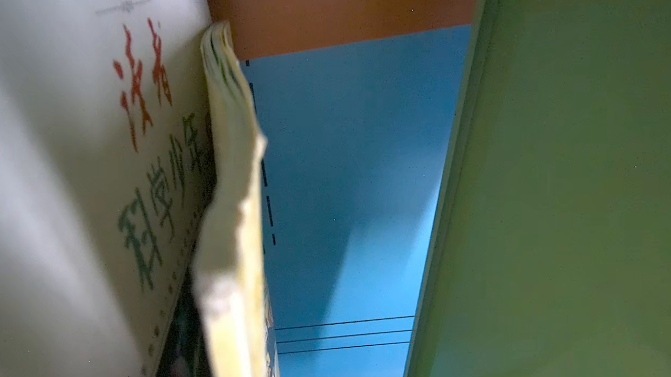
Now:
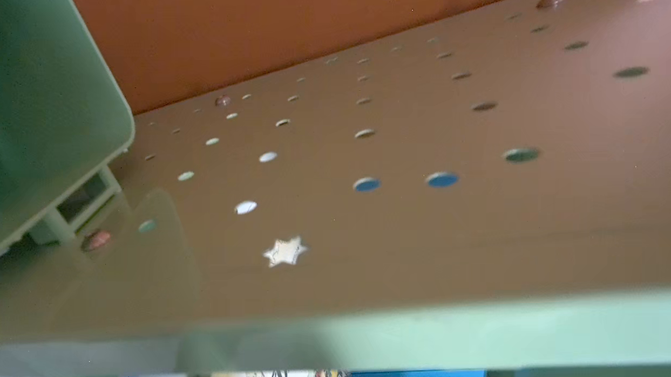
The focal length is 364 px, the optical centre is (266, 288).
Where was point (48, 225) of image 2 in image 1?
out of view
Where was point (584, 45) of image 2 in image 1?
out of view
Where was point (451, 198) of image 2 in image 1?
out of view
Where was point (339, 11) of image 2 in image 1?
out of view
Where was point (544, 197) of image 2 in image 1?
out of view
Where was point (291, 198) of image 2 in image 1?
out of view
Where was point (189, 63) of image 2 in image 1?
out of view
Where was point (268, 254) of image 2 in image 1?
out of view
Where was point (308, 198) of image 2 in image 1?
out of view
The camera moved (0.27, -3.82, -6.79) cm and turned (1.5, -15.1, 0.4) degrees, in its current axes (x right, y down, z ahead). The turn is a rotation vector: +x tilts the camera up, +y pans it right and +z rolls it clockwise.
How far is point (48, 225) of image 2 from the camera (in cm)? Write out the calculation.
Match in image 1: out of view, so can't triangulate
Depth by eye: about 10.7 cm
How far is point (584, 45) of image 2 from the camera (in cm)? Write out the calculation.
Match in image 1: out of view, so can't triangulate
Depth by eye: about 10.7 cm
